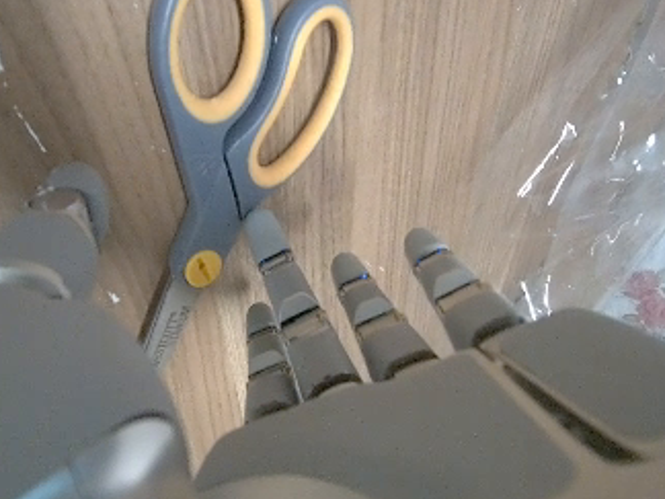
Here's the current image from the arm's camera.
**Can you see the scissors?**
Yes

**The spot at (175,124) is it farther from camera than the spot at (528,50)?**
No

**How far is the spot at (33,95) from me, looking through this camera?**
Roughly 12.7 cm

